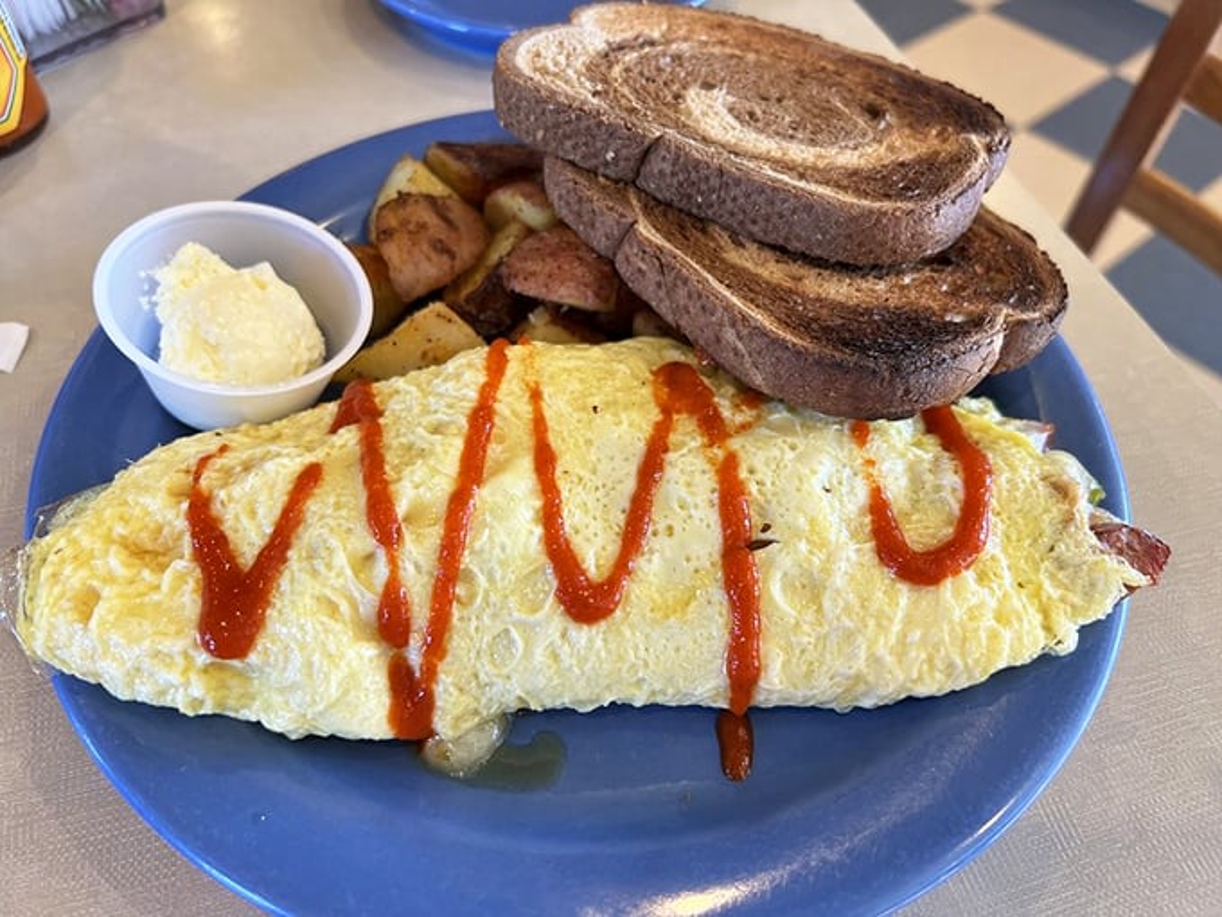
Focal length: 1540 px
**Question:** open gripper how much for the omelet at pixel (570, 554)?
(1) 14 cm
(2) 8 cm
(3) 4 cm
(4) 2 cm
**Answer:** (2) 8 cm

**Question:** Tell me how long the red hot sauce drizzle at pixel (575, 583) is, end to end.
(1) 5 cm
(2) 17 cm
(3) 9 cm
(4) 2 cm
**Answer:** (2) 17 cm

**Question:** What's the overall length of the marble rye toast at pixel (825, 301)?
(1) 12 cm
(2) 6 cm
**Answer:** (1) 12 cm

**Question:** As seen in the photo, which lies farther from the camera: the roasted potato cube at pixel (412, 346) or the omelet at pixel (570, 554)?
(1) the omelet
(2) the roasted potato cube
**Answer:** (2) the roasted potato cube

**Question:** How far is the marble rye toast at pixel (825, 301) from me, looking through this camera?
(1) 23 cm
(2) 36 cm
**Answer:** (2) 36 cm

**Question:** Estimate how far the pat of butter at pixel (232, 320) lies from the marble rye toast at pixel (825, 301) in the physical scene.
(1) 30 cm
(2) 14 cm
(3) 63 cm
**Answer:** (2) 14 cm

